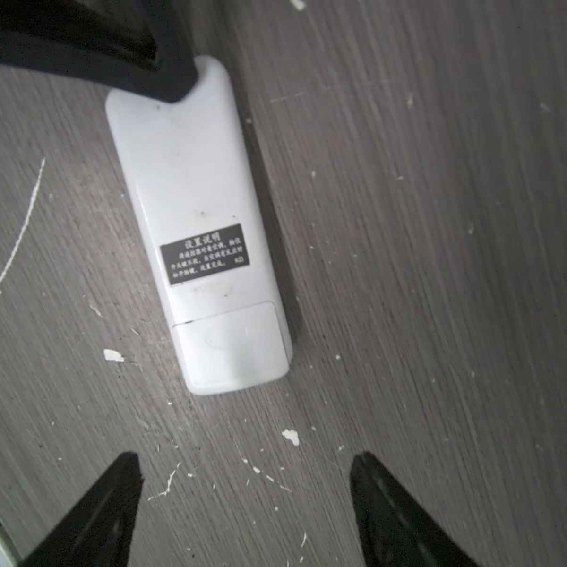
Q1. In image terms, is the slim white plastic remote control seen at [202, 235] left of the end effector?
A1. yes

Q2. What is the forward (approach-axis) distance from the jaw tips to the slim white plastic remote control seen at [202, 235]? Use cm. Leave out the unit.
A2. 7.0

